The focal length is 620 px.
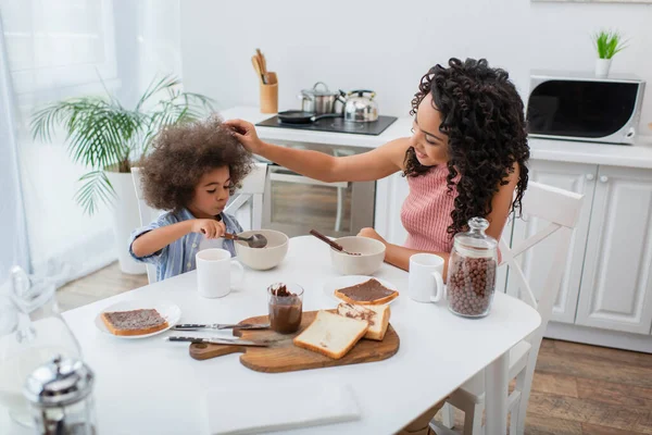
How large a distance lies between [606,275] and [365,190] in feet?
3.52

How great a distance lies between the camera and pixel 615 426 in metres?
2.18

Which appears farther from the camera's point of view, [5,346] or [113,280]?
[113,280]

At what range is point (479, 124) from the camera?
4.95 feet

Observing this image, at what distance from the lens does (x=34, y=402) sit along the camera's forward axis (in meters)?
0.69

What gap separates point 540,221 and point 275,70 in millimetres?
1590

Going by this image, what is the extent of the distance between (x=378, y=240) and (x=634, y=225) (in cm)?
141

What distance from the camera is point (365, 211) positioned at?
9.13 feet

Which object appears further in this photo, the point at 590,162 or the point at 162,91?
the point at 162,91

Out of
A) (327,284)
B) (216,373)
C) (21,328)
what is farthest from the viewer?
(327,284)

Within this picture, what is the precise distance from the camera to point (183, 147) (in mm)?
1602

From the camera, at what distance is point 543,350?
268 centimetres

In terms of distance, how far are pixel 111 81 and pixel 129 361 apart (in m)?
2.40

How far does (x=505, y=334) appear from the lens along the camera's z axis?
1.28 m

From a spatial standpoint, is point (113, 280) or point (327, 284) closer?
point (327, 284)

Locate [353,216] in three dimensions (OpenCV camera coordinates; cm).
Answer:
(12, 0, 280)

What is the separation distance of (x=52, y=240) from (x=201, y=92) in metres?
1.15

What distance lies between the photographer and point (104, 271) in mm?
3295

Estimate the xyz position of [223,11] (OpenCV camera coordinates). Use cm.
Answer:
(-55, -110, 334)

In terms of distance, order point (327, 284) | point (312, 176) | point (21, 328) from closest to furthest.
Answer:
point (21, 328) → point (327, 284) → point (312, 176)

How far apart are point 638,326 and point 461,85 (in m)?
1.69

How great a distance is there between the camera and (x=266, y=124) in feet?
9.47

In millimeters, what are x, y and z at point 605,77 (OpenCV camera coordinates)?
(1165, -581, 2596)
